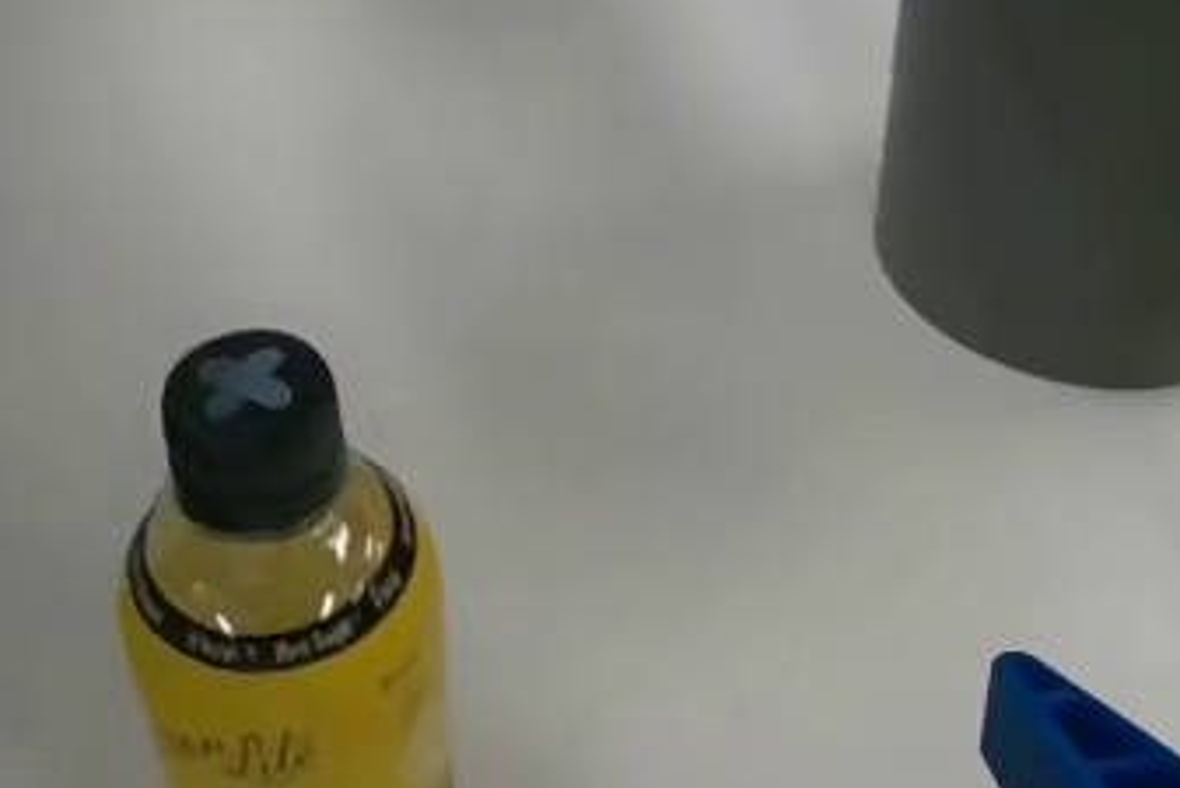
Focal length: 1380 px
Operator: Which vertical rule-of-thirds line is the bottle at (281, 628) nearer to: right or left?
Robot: Left
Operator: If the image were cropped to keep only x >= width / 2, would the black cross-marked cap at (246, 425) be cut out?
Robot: Yes
